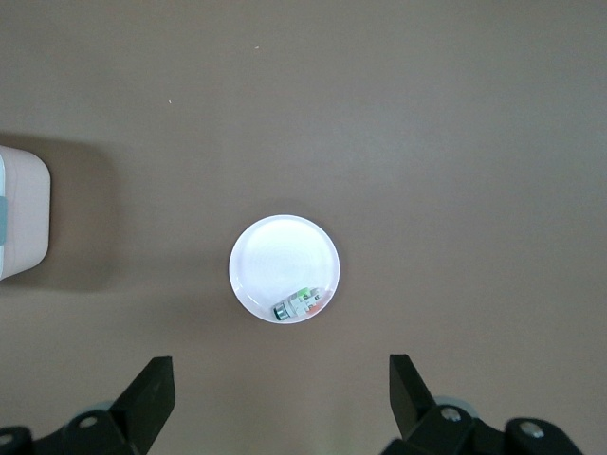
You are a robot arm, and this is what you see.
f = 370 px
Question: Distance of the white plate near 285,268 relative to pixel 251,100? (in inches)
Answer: 11.2 inches

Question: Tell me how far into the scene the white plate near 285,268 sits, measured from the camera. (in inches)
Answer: 24.6 inches

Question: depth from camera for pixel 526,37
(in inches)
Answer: 23.3 inches

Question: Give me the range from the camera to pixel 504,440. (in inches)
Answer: 3.9 inches

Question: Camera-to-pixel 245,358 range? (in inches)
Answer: 25.3 inches

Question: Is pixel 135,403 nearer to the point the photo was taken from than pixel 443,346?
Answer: yes

